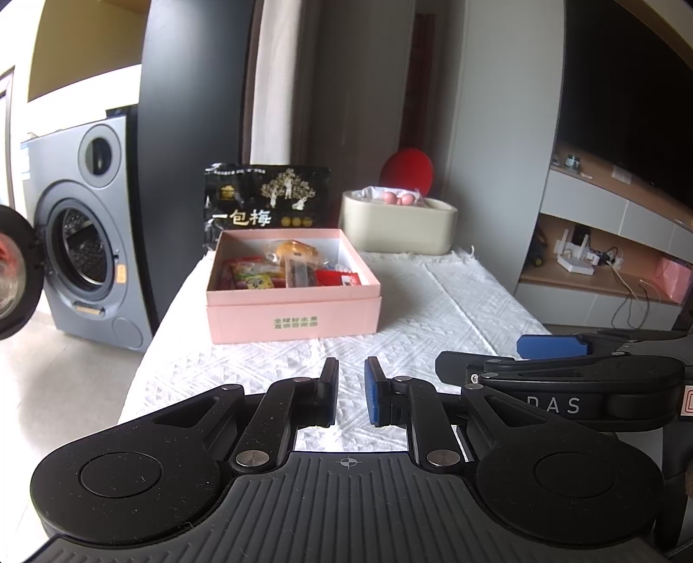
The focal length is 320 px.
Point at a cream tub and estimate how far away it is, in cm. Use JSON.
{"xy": [399, 225], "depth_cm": 61.6}
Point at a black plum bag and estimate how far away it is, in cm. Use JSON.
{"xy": [267, 204], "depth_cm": 57.5}
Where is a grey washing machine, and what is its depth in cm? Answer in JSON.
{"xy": [82, 260], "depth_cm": 90.5}
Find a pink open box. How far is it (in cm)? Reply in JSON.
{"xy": [295, 318], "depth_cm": 35.5}
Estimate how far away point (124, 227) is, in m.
0.763
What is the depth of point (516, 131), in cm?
102.4
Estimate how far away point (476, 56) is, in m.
0.910
